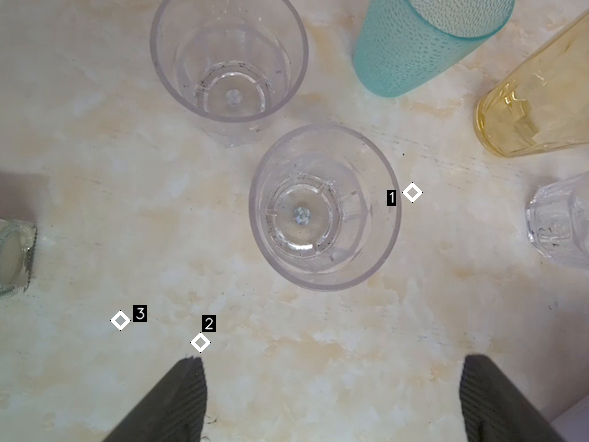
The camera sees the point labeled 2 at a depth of 27.5 cm.
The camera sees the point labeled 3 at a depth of 26.9 cm.
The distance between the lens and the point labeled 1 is 30.4 cm.
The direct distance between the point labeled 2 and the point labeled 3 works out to 5.3 cm.
